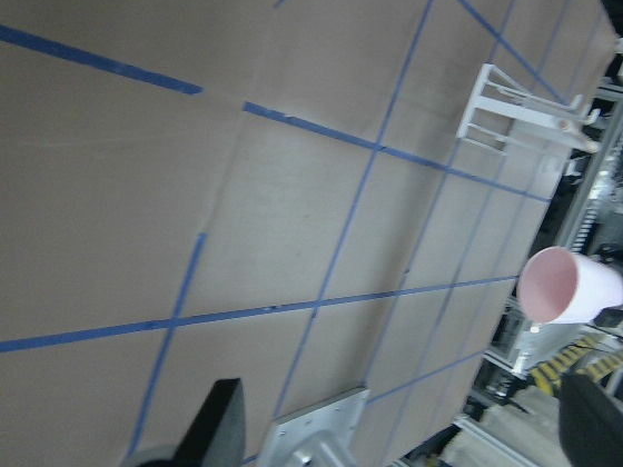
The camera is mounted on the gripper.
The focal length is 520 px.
Based on this wrist cam shot, is the pink cup at (564, 288) left of where the TCP is now? Answer yes or no. Answer: no
How far ahead of the fingertips, along the approach axis, is the pink cup at (564, 288)? Answer: 36.1 cm
